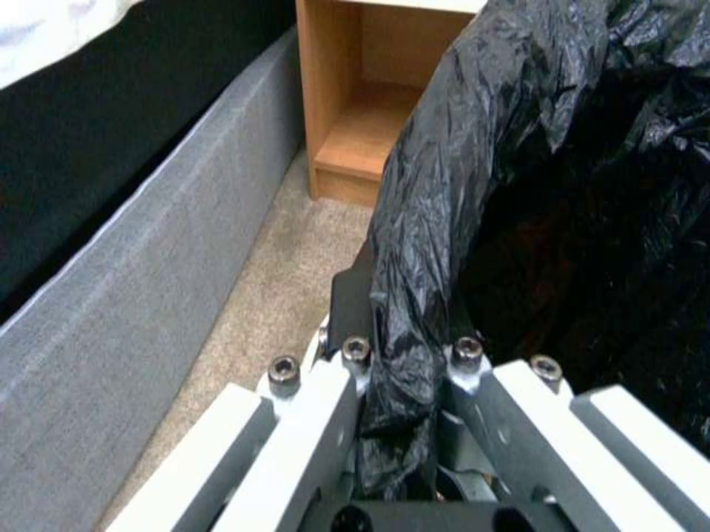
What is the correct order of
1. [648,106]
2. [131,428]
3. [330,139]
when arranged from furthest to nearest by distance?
[330,139]
[131,428]
[648,106]

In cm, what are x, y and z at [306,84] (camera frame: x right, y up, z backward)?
(-7.9, 22.5, -60.3)

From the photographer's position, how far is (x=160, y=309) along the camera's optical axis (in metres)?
0.416

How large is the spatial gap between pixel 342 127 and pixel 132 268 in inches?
18.65

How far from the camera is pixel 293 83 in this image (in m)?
0.730

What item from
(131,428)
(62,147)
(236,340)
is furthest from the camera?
(236,340)

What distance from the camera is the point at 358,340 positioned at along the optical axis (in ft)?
0.330

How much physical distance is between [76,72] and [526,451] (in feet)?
1.344

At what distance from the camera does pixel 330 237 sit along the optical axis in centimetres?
65.2

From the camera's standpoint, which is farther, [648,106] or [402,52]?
[402,52]

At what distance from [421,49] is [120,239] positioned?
2.253 feet

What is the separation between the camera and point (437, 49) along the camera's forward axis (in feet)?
2.644

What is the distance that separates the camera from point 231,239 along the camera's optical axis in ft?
1.808

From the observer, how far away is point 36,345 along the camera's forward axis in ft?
0.982

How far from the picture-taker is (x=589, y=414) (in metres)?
0.079

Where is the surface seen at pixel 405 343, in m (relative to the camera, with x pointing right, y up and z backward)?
(0.014, -0.015, -0.094)

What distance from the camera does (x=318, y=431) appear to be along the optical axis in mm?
75

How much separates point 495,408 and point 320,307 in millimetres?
484

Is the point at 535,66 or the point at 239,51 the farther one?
the point at 239,51

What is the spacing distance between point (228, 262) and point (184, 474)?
508 millimetres

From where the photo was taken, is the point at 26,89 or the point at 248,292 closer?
the point at 26,89

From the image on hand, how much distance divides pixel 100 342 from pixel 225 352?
182 mm

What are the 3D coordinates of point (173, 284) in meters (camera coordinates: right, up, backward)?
(-0.215, -0.018, -0.431)
